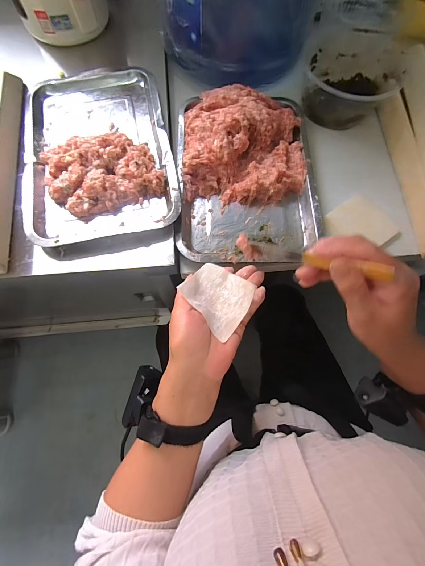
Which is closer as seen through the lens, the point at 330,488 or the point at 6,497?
the point at 330,488

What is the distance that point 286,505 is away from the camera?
8.15 inches

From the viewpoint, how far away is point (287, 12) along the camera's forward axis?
373 millimetres

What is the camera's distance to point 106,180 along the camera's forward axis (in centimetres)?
34.6

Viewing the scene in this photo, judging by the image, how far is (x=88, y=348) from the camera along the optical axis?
40.83 inches

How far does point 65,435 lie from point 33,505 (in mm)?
239

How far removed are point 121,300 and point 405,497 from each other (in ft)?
2.62

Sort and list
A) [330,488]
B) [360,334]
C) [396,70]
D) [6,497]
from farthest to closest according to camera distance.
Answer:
[6,497], [396,70], [360,334], [330,488]

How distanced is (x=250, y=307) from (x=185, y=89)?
0.43 meters

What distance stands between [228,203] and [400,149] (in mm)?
287

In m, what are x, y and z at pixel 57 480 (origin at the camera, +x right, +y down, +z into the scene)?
(-0.566, 0.719, 0.948)

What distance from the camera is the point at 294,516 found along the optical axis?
0.20m

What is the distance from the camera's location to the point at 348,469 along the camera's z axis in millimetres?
213

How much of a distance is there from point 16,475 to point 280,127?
4.379 ft

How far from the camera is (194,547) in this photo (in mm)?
194

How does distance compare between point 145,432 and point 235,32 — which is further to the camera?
point 235,32

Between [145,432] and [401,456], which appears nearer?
[401,456]

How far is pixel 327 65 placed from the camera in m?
0.47

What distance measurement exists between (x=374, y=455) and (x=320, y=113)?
0.47m

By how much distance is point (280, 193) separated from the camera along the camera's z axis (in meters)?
0.40

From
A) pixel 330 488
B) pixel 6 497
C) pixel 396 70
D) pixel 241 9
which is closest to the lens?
pixel 330 488

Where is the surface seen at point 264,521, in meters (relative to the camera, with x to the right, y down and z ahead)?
(0.040, 0.182, 0.198)

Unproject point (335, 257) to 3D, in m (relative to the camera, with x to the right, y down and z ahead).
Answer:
(0.107, -0.022, 0.226)
